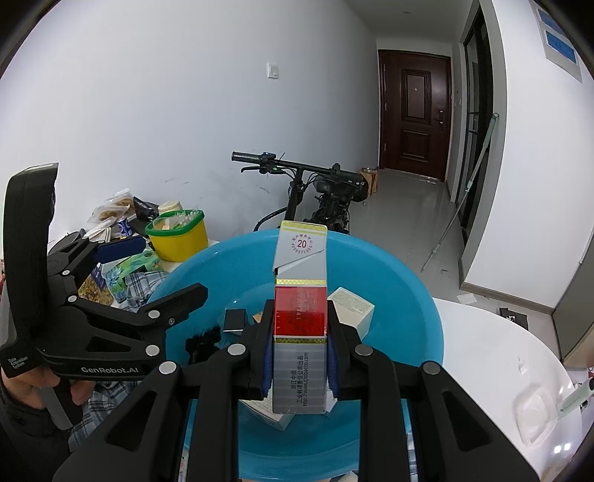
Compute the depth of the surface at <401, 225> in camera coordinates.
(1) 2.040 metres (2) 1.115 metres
1
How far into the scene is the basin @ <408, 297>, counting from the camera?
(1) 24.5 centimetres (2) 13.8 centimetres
1
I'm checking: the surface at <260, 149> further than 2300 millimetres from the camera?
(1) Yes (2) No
2
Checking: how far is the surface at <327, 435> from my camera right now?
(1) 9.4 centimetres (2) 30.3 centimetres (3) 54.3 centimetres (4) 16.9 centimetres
4
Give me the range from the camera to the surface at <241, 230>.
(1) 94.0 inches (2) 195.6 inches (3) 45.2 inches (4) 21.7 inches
3
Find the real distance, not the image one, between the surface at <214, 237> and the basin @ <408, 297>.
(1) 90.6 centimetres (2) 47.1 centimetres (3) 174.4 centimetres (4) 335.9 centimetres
1
